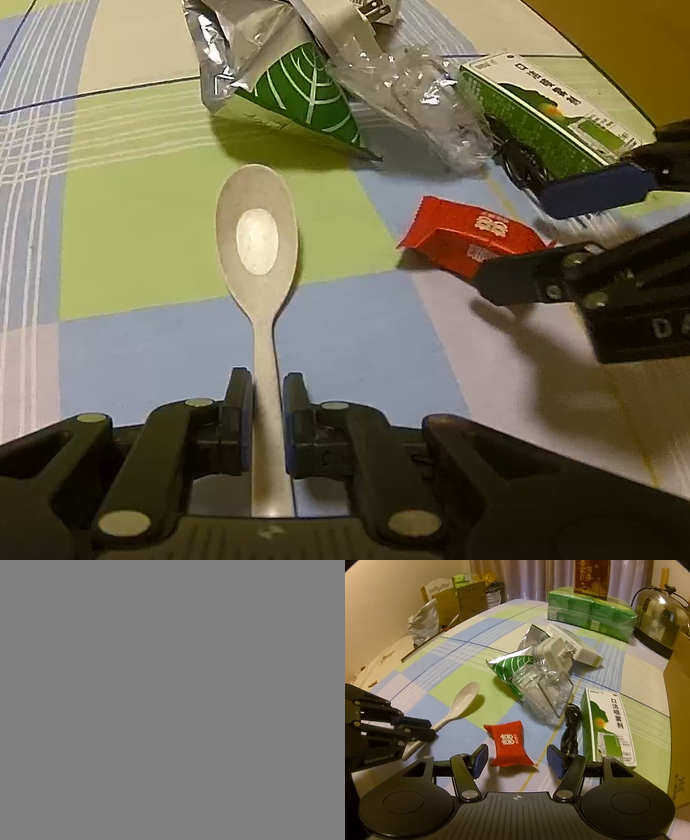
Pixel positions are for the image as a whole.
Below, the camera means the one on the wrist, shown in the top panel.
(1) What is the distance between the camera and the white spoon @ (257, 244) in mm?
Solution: Estimated at 203 mm.
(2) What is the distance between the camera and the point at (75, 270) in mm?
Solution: Estimated at 193 mm.
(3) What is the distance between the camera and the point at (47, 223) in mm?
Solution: Estimated at 206 mm.
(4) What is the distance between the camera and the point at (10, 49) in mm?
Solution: Estimated at 297 mm.
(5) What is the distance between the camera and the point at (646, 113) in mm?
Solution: Estimated at 329 mm.
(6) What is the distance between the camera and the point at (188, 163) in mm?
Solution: Estimated at 238 mm.
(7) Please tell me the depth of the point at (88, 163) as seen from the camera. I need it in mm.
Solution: 233 mm from the camera.
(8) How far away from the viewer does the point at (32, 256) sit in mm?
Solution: It's 193 mm away.
